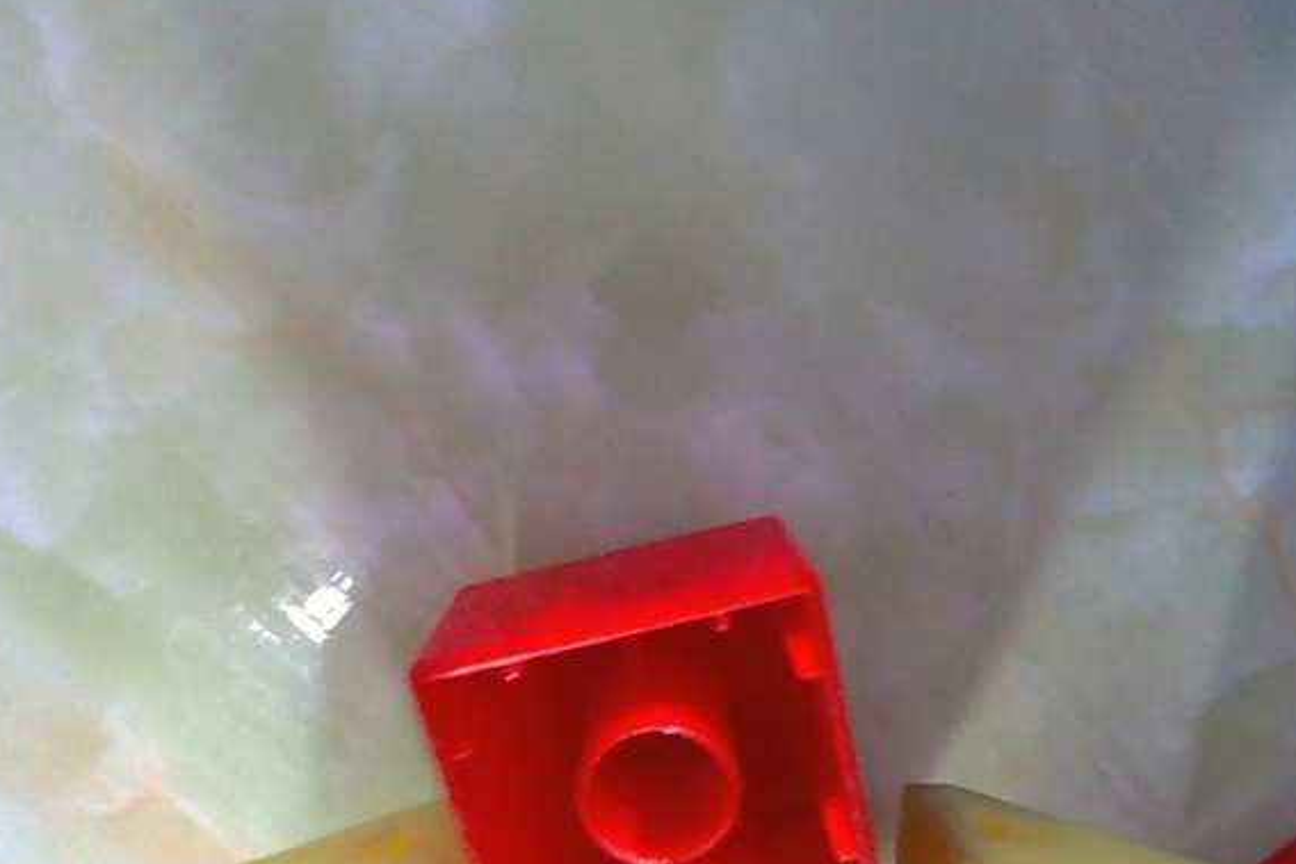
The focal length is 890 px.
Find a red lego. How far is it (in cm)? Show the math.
Location: (635, 710)
Opposite edges: (467, 849), (856, 769)
Apparent span = √((856 - 467)² + (849 - 769)²) = 397 px
Physical span ≈ 3.1 cm
Distance from the camera = focal length × physical span / apparent span = 890 × 3.1 / 397 = 6.9 cm
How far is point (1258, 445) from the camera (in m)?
0.089
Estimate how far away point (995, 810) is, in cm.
8.2
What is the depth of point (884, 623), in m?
0.092
